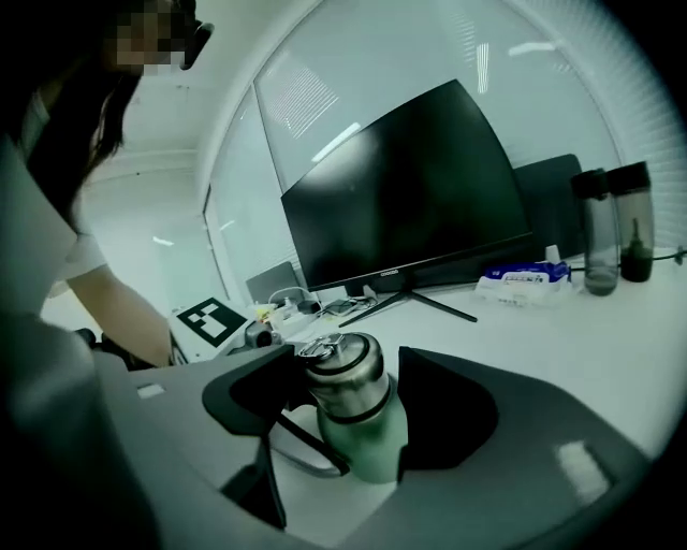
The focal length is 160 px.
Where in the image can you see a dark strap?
(312, 443)

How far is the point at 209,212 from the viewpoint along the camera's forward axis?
1816 mm

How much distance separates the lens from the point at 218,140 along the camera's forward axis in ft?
3.727

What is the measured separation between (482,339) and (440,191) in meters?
0.271

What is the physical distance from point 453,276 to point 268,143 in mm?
1076

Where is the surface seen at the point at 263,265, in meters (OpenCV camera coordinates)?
(-0.565, -0.022, 1.068)

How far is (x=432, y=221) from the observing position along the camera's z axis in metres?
0.294

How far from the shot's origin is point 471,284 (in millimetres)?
356

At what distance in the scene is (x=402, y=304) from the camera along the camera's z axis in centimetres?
42.2

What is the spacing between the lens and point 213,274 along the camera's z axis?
2066mm

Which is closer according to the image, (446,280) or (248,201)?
(446,280)

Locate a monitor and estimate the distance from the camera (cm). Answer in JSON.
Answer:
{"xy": [407, 193], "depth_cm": 30.7}

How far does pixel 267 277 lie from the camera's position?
1001mm

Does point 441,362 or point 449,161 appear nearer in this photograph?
point 441,362

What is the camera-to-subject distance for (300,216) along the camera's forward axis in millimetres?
500

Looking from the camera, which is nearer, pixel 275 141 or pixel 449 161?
pixel 449 161

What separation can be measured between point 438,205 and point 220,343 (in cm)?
38.2

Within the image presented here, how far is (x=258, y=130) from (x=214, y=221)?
5.083ft

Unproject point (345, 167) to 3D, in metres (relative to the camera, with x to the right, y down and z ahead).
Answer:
(0.003, -0.258, 0.370)
